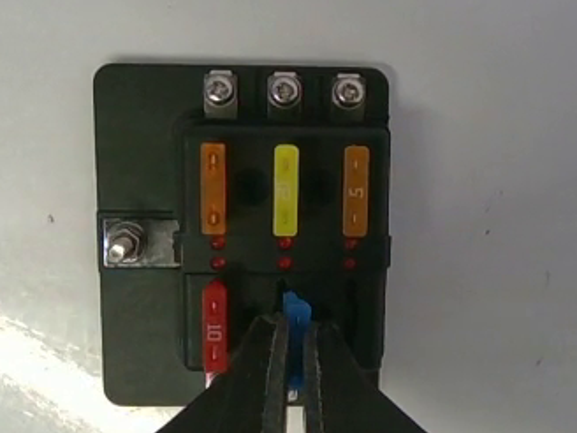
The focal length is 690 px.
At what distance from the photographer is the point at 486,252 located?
177mm

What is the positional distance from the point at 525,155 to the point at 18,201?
12.8cm

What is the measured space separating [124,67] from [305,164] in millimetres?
51

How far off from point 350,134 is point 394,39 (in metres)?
0.032

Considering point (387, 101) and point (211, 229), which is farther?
point (387, 101)

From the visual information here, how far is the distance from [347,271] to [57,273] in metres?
0.076

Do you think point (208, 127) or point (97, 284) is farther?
point (97, 284)

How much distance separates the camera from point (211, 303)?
0.150 meters

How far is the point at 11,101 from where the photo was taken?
17.3cm

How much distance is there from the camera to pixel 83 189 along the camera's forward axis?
0.175 metres

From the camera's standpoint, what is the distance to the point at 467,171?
0.175 metres

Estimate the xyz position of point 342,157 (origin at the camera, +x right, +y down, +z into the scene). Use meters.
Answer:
(0.012, -0.013, 0.154)

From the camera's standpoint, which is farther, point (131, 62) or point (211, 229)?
point (131, 62)

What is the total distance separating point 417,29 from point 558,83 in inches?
1.49

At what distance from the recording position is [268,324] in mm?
136

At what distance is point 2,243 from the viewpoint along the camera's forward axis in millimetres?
177

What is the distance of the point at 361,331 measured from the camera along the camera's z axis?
159mm

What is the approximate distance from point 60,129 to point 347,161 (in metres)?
0.074

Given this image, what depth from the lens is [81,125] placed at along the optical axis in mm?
174

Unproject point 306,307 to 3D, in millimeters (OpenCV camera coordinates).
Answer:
(4, 19, 145)

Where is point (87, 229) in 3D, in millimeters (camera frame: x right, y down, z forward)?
(-51, 3, 177)
